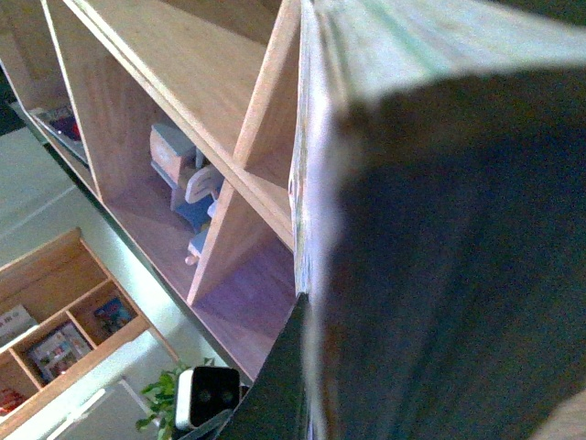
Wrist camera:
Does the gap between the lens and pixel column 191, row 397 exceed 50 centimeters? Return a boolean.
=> False
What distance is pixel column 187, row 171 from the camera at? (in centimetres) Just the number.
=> 57.2
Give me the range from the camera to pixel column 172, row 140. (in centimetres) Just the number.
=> 54.2
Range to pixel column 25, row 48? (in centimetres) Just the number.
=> 73.9
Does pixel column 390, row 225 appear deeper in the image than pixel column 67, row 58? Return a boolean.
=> False
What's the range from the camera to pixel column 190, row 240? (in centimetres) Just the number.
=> 76.7
